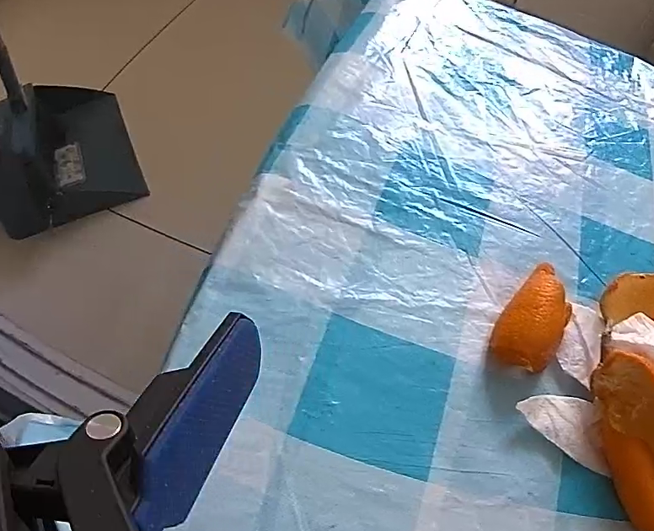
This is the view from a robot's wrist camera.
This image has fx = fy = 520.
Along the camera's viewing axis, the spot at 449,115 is 29.5cm out.
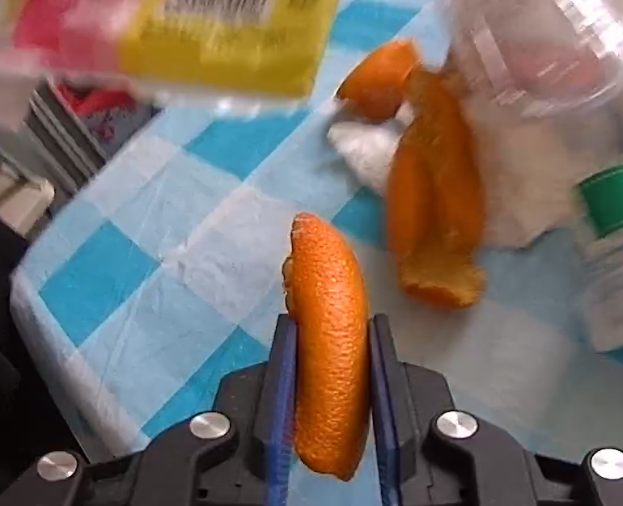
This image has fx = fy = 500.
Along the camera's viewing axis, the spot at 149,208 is 25.1cm out.
